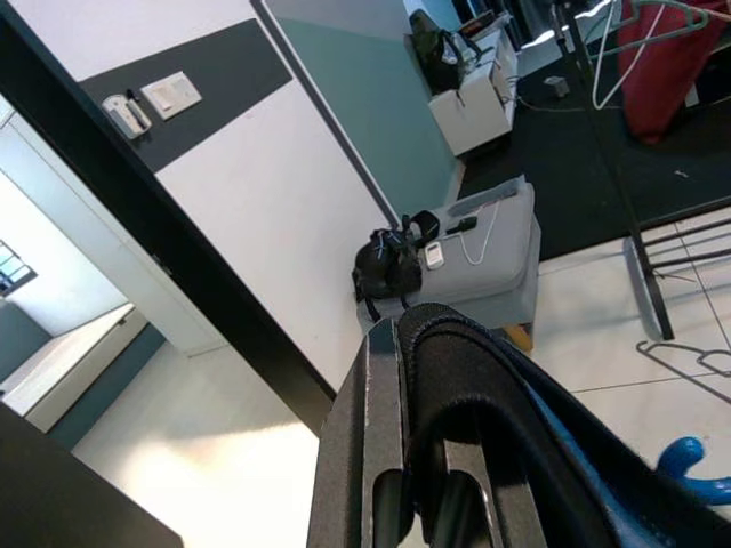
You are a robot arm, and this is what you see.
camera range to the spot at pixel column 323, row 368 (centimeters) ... 115.0
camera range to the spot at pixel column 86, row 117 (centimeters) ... 86.0
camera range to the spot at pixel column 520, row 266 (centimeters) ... 112.6
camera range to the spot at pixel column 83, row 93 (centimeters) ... 85.9
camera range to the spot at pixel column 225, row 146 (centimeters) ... 109.0
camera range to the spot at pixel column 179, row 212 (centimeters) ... 94.3
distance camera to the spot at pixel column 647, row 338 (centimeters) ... 113.3
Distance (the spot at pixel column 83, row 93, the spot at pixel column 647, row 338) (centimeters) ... 134.2
